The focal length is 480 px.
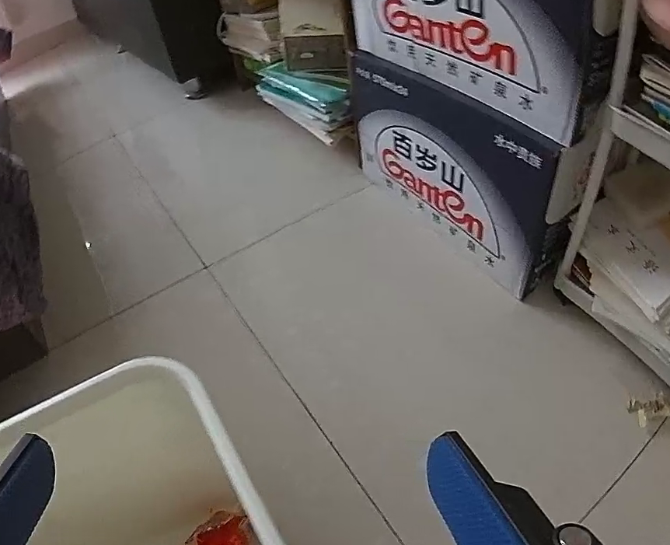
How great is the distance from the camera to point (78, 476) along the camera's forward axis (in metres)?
0.297

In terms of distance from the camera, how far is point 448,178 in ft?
2.079

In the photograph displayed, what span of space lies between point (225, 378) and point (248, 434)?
3.40 inches

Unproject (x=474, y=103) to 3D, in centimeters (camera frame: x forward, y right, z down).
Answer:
(53.4, 17.2, -20.1)

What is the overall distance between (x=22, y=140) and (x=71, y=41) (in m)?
1.084

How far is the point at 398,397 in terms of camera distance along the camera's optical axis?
0.545m

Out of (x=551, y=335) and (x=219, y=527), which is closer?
(x=219, y=527)

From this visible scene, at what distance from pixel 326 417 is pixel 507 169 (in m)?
0.356

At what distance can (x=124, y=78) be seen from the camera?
4.365 feet

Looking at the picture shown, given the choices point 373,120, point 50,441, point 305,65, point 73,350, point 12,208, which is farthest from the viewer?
point 305,65

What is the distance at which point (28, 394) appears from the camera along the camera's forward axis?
56.2 cm

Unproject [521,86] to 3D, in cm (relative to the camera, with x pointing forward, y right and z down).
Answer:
(46.8, 20.9, -20.1)

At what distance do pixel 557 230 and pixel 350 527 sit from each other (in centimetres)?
42.3

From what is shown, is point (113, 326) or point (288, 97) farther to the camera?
point (288, 97)

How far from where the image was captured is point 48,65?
5.437 ft

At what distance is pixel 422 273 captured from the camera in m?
0.672

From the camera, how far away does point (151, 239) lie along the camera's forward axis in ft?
2.518

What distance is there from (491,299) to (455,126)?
233mm

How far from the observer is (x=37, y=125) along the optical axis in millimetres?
1201

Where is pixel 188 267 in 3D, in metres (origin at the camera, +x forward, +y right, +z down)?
(0.715, -0.224, -0.010)

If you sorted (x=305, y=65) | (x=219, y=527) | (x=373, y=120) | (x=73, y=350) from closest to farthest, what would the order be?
1. (x=219, y=527)
2. (x=73, y=350)
3. (x=373, y=120)
4. (x=305, y=65)

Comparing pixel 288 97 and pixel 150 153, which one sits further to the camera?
pixel 150 153

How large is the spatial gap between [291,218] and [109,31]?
1.211m
